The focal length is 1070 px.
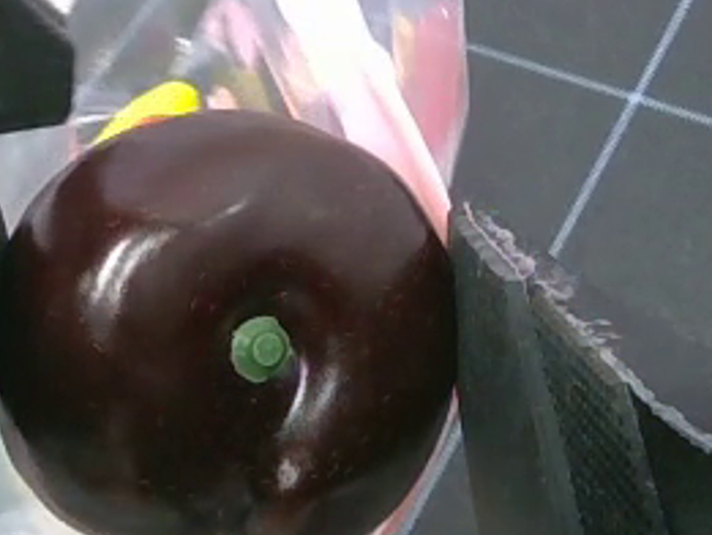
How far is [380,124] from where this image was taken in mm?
169

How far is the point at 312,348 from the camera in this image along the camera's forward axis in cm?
12.9

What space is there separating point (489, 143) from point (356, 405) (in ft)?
0.881

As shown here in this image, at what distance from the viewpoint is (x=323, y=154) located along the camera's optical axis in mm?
136

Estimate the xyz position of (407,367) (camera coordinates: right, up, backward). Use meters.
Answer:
(0.006, -0.012, -0.133)

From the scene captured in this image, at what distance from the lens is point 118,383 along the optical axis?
12.3 centimetres

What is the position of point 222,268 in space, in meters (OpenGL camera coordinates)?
(-0.016, 0.000, -0.126)

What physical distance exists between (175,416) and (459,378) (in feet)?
0.140

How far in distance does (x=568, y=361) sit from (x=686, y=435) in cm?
2.4

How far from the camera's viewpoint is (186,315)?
12.4 centimetres

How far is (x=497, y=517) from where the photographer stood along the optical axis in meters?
0.130

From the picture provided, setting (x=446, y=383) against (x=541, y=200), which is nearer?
(x=446, y=383)

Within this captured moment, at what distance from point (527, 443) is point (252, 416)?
32 mm

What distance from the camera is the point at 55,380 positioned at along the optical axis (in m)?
0.124

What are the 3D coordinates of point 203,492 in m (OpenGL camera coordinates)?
(-0.018, -0.026, -0.128)

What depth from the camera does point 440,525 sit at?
333mm

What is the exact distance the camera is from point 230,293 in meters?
0.126

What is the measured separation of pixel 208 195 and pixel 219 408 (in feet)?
0.082

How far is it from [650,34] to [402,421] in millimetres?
296
